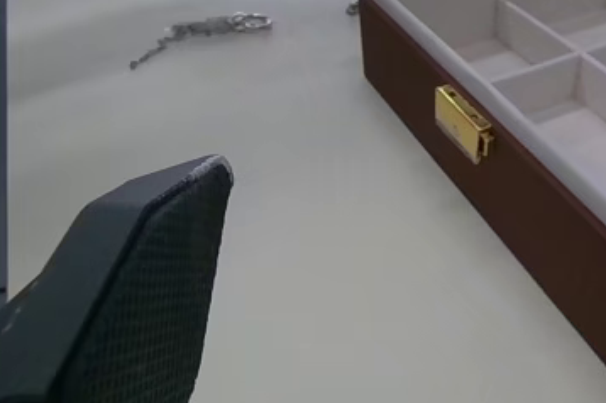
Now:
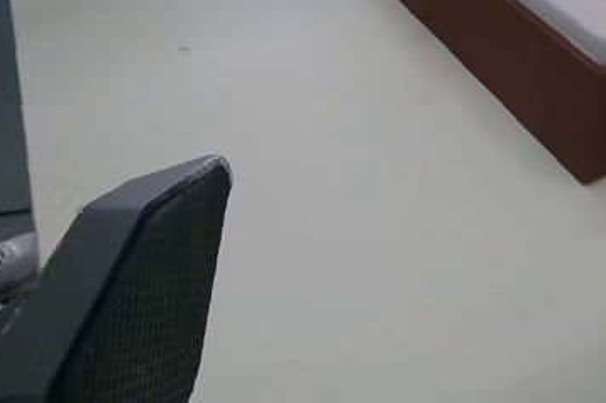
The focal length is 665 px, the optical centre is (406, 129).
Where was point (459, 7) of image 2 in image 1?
[505, 186]
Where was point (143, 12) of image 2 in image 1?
[150, 151]
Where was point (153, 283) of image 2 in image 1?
on the gripper
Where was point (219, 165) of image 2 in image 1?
on the gripper
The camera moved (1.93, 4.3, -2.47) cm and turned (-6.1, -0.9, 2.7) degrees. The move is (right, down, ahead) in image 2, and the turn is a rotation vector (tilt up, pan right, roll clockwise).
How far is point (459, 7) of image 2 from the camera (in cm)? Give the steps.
In image 1: (505, 186)
Lens distortion: small
Corrected for the turn = (505, 186) rotated by (6.1, 0.9, -2.7) degrees = (516, 110)
Disparity in y = 110 - 7 = 103 px
Pixels from centre = 110 - 129 = -19 px
Depth = (focal length · move down - pixels from centre · move ahead) / disparity = (665 · 4.3 - (-19) · (-2.47)) / 103 = (2859.5 - 46.93) / 103 = 2812.57 / 103 = 27.3 cm
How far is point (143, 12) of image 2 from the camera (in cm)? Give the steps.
In image 1: (150, 151)
Lens distortion: small
Corrected for the turn = (150, 151) rotated by (6.1, 0.9, -2.7) degrees = (161, 92)
Disparity in y = 92 - 12 = 80 px
Pixels from centre = 92 - 129 = -37 px
Depth = (focal length · move down - pixels from centre · move ahead) / disparity = (665 · 4.3 - (-37) · (-2.47)) / 80 = (2859.5 - 91.39) / 80 = 2768.11 / 80 = 34.6 cm
